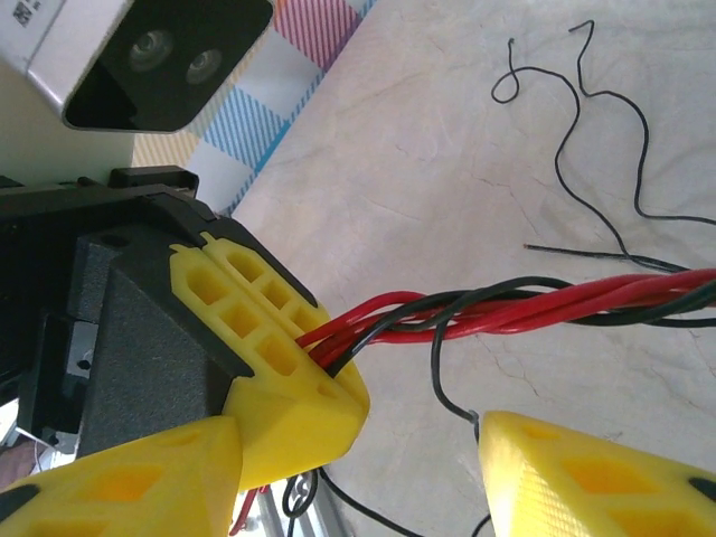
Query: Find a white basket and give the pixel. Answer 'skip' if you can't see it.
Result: skip
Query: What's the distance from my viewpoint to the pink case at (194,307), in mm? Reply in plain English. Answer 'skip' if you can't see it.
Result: skip
